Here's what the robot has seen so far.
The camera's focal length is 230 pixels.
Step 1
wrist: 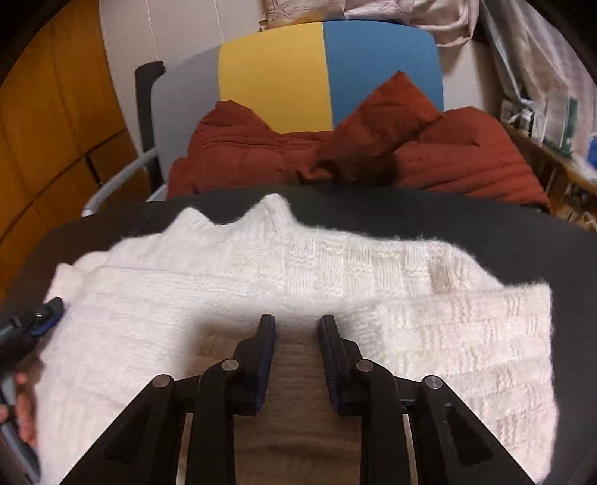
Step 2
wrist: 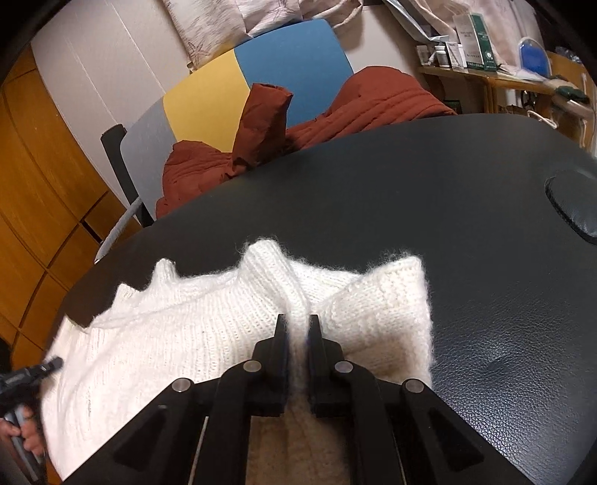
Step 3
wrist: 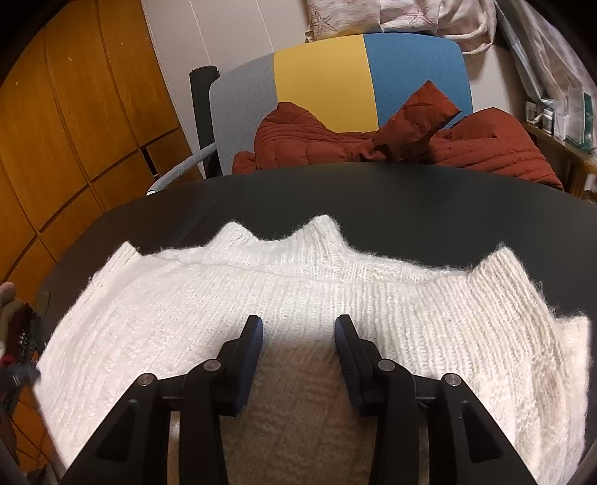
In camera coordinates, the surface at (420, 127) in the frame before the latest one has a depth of 26.8 centimeters.
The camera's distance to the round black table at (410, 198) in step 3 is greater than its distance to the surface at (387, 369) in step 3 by 16.6 centimeters.
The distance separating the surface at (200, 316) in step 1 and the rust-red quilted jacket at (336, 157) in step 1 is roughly 22.0 centimeters.
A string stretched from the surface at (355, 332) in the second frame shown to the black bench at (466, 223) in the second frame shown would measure 12.6 centimeters.
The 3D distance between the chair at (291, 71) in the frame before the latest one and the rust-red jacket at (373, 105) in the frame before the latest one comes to 49.3 centimeters.
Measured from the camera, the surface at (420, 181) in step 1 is 27.9 centimeters away.
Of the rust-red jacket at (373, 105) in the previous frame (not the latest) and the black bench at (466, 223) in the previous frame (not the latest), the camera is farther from the rust-red jacket.
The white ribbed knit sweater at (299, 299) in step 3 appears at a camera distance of 13.8 centimeters.
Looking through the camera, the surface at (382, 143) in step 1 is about 21.2 centimeters away.
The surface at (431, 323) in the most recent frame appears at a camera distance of 10.7 centimeters.
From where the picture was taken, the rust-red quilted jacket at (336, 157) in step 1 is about 24.5 centimeters away.
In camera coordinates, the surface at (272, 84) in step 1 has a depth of 57.4 centimeters.
